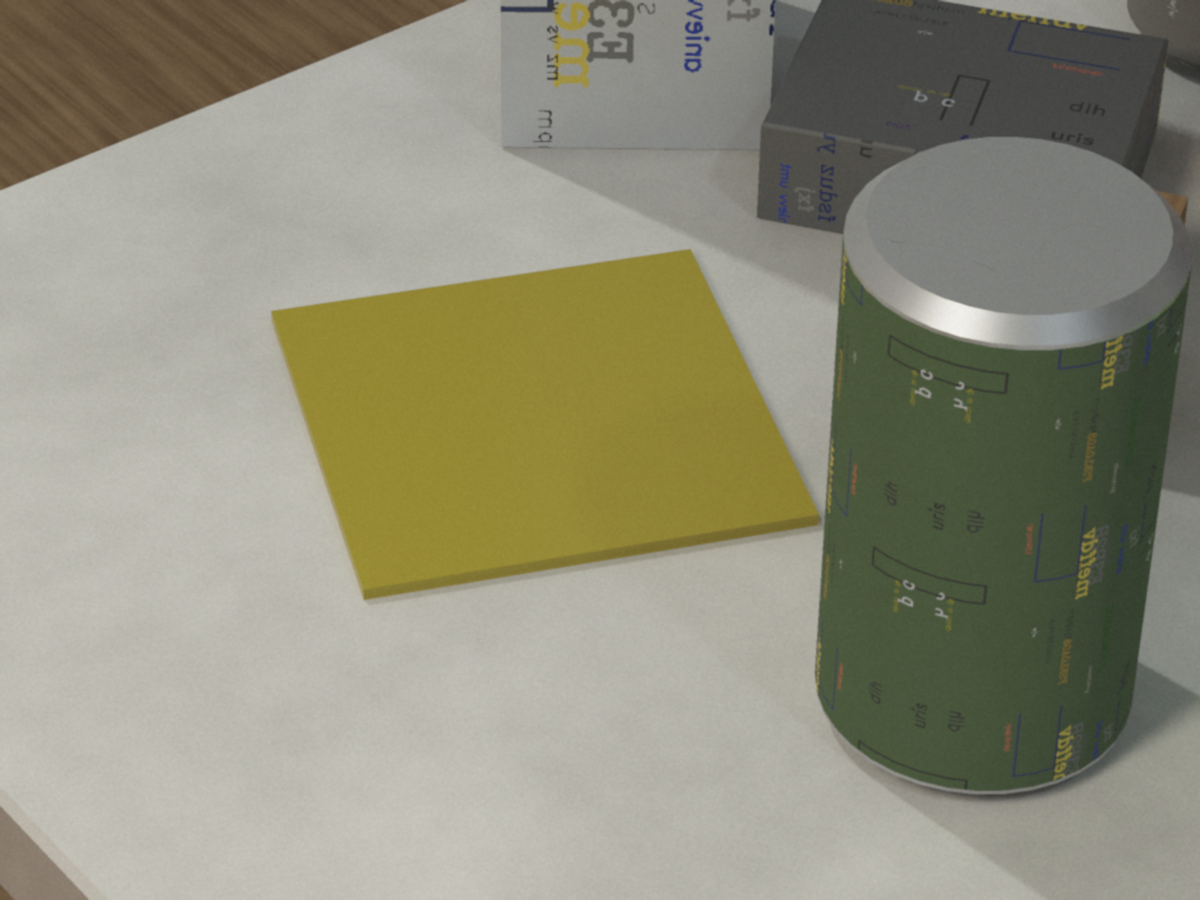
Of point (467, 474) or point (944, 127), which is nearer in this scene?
point (467, 474)

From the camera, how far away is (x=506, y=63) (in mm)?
934

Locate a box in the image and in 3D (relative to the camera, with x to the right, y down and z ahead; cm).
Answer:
(944, 91), at (8.4, -8.7, 92.2)

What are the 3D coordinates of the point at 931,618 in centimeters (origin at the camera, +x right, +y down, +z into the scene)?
(6.5, 3.3, 74.1)

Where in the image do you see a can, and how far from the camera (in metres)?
(996,460), 0.712 metres

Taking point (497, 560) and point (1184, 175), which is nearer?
point (497, 560)

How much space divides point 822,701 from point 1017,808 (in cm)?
4.6

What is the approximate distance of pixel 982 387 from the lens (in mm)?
702

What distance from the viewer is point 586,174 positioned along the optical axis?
37.09 inches

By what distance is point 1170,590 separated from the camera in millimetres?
822

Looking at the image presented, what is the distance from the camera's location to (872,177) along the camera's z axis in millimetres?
910

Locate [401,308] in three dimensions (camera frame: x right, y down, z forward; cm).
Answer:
(-4.7, -3.3, 89.3)

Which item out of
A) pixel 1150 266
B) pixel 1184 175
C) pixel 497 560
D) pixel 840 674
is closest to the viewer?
pixel 1150 266

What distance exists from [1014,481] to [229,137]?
1.000ft

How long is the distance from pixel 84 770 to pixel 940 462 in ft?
0.623

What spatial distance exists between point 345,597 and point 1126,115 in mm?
235

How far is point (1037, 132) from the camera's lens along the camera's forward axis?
2.980ft

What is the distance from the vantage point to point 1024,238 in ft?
2.344

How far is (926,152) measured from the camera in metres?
0.736
